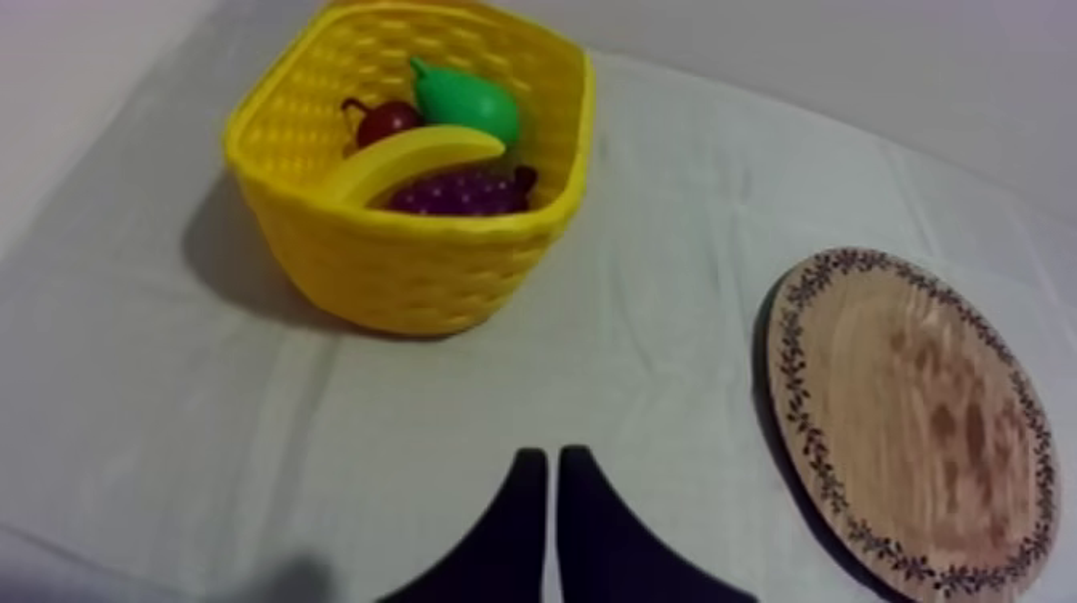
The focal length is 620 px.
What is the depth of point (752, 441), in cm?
35.7
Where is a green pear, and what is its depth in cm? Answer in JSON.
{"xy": [463, 100], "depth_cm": 40.4}
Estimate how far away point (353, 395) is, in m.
0.342
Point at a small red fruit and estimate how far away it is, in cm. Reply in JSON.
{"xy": [387, 119], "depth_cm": 42.0}
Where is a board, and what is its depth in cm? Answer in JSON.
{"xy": [914, 419], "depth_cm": 38.7}
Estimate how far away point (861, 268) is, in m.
0.477
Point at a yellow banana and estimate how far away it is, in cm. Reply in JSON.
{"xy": [403, 159], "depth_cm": 37.9}
